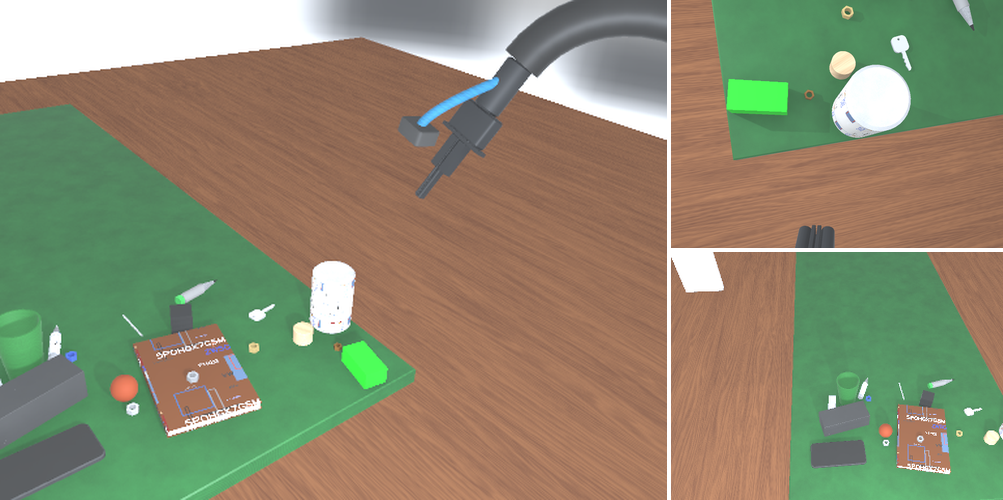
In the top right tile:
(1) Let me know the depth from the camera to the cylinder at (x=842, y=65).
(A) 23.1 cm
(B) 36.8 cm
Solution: B
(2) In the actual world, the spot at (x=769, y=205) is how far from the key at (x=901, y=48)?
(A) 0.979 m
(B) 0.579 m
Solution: A
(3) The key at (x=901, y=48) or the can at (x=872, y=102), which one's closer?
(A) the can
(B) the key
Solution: A
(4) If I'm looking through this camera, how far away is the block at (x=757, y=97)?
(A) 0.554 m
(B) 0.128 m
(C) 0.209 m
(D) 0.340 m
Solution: D
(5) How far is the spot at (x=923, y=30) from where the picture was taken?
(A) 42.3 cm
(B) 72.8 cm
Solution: A
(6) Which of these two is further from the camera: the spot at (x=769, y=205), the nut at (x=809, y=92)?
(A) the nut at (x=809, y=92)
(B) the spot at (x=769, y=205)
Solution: B
